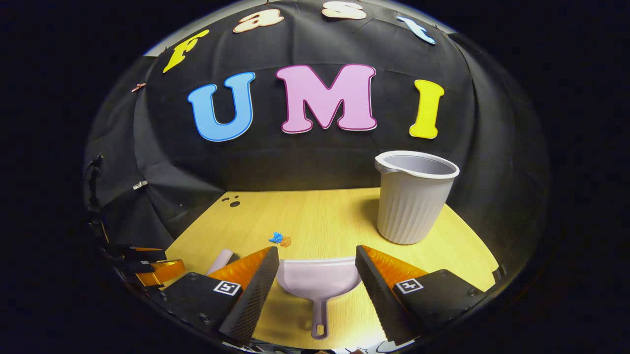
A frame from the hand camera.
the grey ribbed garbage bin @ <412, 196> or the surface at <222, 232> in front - The grey ribbed garbage bin @ <412, 196>
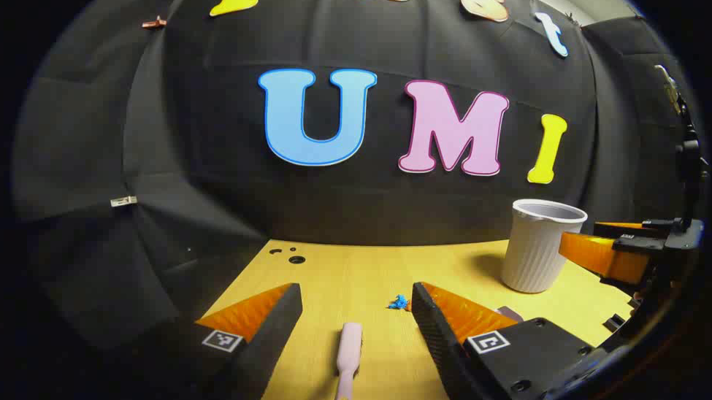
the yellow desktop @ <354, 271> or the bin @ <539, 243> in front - The bin
